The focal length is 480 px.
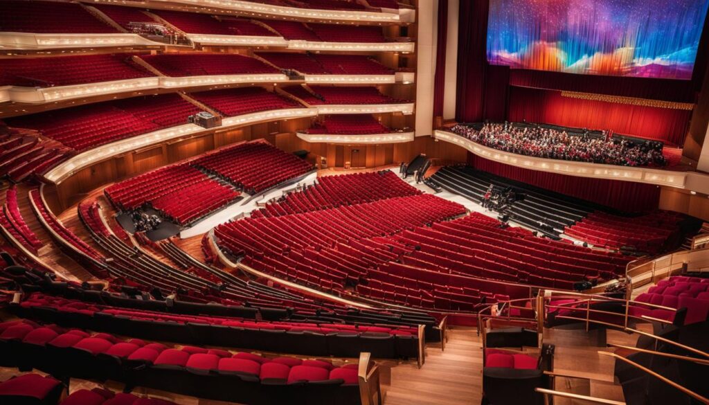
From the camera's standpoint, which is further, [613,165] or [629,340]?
[613,165]

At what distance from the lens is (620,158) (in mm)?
12117

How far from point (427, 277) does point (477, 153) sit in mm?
8606

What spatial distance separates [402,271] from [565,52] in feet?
33.6

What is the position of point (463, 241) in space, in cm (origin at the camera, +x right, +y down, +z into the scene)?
(229, 82, 1002)

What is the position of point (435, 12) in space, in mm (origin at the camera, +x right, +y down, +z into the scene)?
(3107, -7271, 18188)

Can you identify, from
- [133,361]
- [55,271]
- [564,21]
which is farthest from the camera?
[564,21]

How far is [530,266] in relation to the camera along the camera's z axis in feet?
26.8

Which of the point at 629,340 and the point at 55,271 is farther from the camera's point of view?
the point at 55,271

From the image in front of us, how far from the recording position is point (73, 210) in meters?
11.4

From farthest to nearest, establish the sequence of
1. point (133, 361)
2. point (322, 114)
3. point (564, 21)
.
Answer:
1. point (322, 114)
2. point (564, 21)
3. point (133, 361)

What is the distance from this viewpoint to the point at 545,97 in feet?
55.7

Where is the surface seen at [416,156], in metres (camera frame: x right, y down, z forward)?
(2.53, -1.89, 19.44)

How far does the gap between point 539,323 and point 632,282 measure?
4260mm

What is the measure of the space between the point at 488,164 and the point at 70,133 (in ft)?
43.3

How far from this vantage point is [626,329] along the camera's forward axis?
320 centimetres

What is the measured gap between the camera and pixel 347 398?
9.71 feet

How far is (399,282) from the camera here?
25.9 ft

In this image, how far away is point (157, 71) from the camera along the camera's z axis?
14328mm

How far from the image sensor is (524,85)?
1667 centimetres

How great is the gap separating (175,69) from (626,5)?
13163 mm

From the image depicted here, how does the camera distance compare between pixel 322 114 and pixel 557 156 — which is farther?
pixel 322 114

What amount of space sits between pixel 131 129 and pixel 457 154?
11951mm
